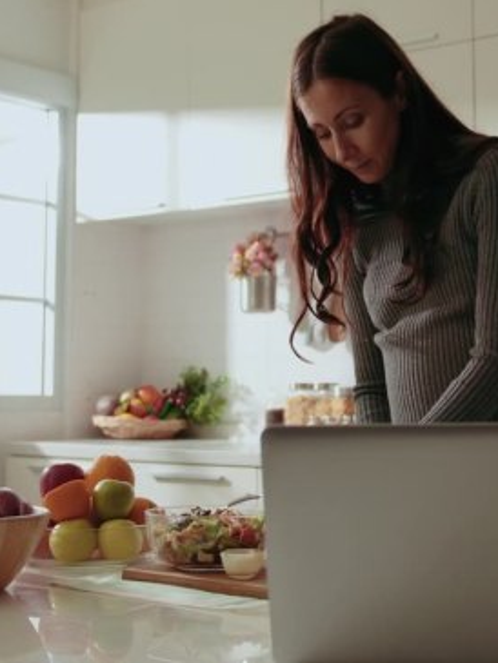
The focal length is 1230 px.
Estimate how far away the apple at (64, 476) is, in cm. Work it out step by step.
Endpoints: (39, 488), (83, 469)
Actual size ≈ 6.4 cm
Size in pixels = √((83 - 39)² + (488 - 469)²) = 48 px
Distance from the camera = focal length · actual size / size in pixels = 1230 · 6.4 / 48 = 164.0 cm
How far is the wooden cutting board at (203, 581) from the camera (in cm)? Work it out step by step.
Endpoints: (121, 574), (266, 587)
Actual size ≈ 17.6 cm
Size in pixels = √((266 - 121)² + (587 - 574)²) = 146 px
Distance from the camera = focal length · actual size / size in pixels = 1230 · 17.6 / 146 = 148.3 cm
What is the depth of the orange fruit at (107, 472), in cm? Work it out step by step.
Endpoints: (85, 476), (134, 472)
Actual size ≈ 6.8 cm
Size in pixels = √((134 - 85)² + (476 - 472)²) = 49 px
Distance from the camera = focal length · actual size / size in pixels = 1230 · 6.8 / 49 = 170.7 cm
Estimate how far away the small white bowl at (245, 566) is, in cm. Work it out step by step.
Endpoints: (221, 564), (264, 564)
Actual size ≈ 5.1 cm
Size in pixels = 264 - 221 = 43 px
Distance from the camera = focal length · actual size / size in pixels = 1230 · 5.1 / 43 = 145.9 cm
